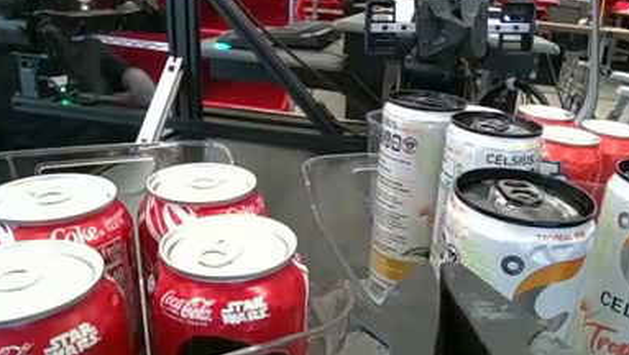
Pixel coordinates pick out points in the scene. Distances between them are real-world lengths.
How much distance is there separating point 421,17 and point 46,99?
64.1 centimetres

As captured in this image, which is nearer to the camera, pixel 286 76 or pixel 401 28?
pixel 401 28

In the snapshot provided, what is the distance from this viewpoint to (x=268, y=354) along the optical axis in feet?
0.654

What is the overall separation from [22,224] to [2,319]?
63mm

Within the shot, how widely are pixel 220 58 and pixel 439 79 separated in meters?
0.514

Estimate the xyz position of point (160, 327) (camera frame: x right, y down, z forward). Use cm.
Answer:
(-5.9, 5.9, 21.4)

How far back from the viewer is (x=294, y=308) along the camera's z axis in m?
0.217

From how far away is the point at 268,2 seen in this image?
9.183ft

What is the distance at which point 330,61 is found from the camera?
1252 mm

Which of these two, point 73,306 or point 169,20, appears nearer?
point 73,306

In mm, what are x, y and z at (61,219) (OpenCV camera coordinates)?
(-106, 18, 238)

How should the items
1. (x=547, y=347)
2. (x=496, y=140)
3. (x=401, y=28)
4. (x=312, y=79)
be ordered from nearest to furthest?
(x=547, y=347) → (x=496, y=140) → (x=401, y=28) → (x=312, y=79)

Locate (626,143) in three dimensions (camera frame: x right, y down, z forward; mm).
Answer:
(260, -29, 414)

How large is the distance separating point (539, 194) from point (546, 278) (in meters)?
0.033

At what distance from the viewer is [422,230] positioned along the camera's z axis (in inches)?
12.09

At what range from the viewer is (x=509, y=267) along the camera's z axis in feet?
0.617

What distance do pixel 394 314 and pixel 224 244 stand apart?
0.159 metres

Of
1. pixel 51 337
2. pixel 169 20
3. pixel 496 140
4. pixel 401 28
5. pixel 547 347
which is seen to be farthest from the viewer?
pixel 169 20

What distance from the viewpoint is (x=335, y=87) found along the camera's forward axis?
117.0 cm

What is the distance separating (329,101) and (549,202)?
1017 mm

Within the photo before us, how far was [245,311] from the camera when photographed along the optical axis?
20.6 centimetres

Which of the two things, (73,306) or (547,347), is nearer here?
(547,347)

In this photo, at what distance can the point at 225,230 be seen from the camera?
0.785 ft
